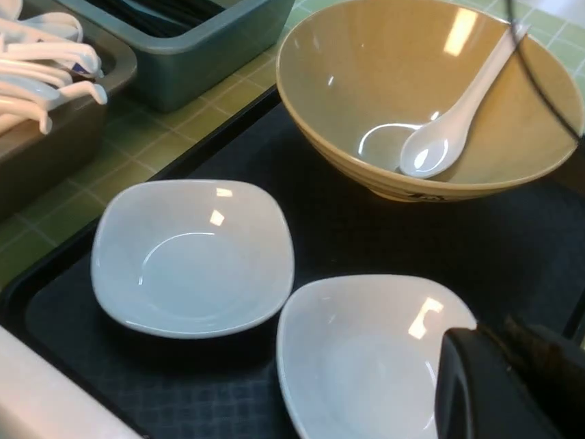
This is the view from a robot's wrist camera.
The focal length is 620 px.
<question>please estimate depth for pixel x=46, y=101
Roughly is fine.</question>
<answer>around 0.36 metres</answer>
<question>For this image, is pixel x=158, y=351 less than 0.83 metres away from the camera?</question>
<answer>yes</answer>
